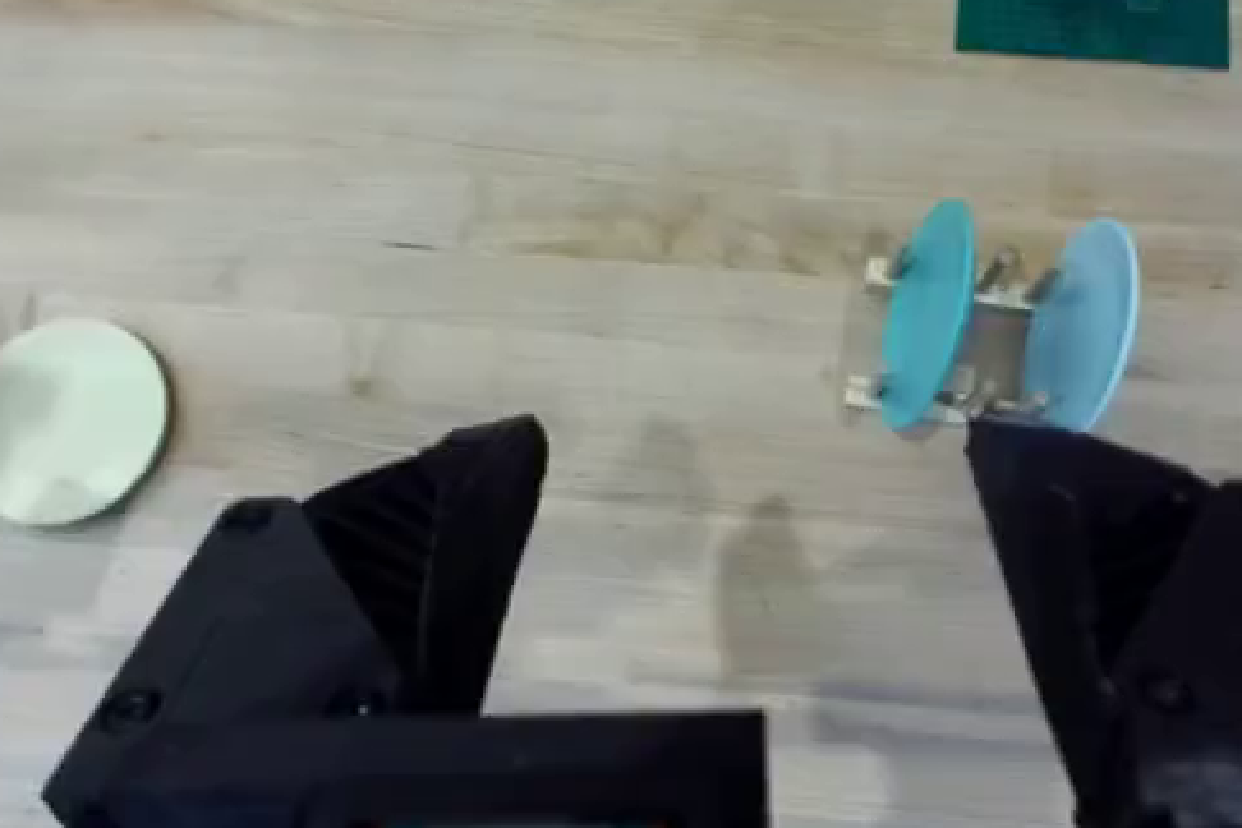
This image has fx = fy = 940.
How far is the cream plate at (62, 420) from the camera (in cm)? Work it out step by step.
Physical size ≈ 11.9 cm
Edges: (15, 522), (114, 324)
Apparent size = √((114 − 15)² + (522 − 324)²) = 221 px
Depth = focal length × physical size / apparent size = 940 × 11.9 / 221 = 50.6 cm
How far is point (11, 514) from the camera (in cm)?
50.9
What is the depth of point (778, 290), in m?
0.528
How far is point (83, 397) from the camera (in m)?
0.522
